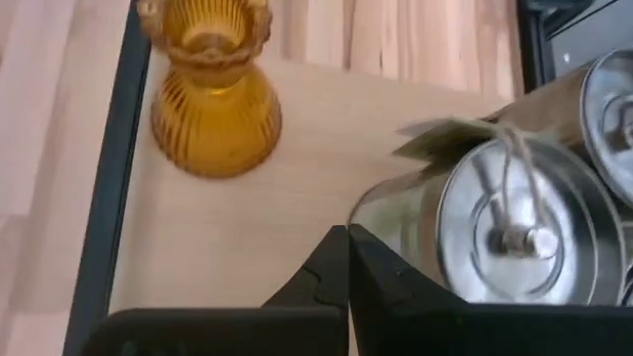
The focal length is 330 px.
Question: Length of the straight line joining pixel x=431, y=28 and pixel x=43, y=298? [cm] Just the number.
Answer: 49.6

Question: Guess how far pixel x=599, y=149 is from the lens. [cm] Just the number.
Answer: 12.9

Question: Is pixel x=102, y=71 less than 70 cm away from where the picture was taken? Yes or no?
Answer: Yes.

